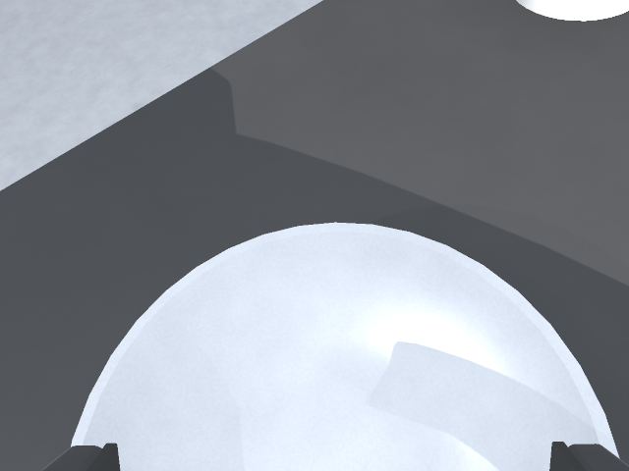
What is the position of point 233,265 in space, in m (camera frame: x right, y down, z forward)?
(-0.024, 0.009, 0.140)

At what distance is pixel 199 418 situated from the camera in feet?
0.46

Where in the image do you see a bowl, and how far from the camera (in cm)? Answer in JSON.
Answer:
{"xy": [341, 364], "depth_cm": 14.7}

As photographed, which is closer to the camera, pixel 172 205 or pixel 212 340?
pixel 212 340

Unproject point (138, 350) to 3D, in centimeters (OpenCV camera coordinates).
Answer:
(-4.8, 3.1, 13.0)

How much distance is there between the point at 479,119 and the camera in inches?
7.71

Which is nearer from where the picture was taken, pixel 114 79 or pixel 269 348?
pixel 269 348

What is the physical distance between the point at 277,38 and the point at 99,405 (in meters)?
0.19

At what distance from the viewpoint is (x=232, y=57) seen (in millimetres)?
240

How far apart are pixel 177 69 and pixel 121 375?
146.4 centimetres

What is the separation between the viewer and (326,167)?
194mm

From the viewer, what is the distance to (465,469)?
126 mm

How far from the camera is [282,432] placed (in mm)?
139

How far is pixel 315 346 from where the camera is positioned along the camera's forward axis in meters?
0.15

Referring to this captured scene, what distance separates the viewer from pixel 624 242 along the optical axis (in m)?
0.16

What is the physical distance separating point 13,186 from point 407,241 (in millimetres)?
180

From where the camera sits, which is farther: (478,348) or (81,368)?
(81,368)

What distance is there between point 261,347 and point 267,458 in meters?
0.03
